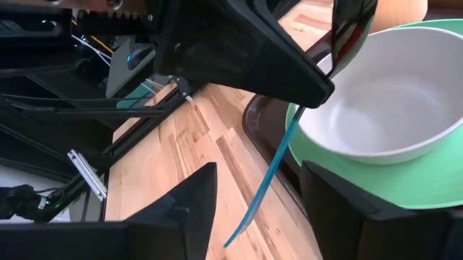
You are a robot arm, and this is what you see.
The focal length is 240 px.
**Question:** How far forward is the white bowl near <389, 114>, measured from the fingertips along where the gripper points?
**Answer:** About 17.5 cm, forward only.

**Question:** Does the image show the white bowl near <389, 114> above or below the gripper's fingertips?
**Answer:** In the image, the white bowl near <389, 114> is above the gripper's fingertips.

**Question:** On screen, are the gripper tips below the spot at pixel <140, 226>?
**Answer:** No.

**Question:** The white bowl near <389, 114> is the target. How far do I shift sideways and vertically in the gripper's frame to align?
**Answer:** Move 17.7 cm to the right and 2.5 cm down.

